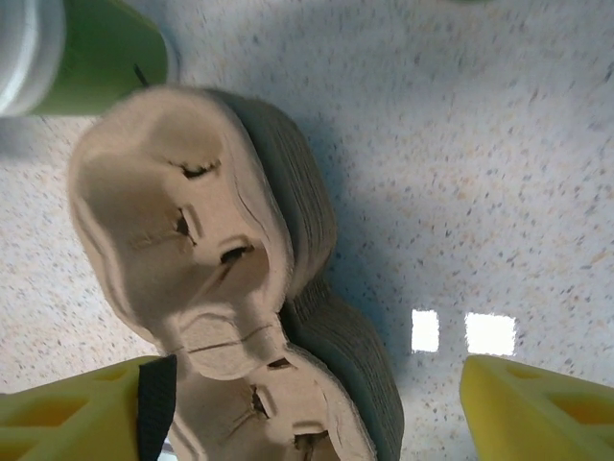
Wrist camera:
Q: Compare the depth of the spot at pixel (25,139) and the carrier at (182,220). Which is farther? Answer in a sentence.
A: Between the spot at pixel (25,139) and the carrier at (182,220), the one lying at greater depth is the spot at pixel (25,139).
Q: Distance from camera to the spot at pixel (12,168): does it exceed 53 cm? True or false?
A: false
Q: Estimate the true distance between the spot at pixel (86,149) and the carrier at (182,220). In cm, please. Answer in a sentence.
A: The straight-line distance between the spot at pixel (86,149) and the carrier at (182,220) is 5.7 cm.
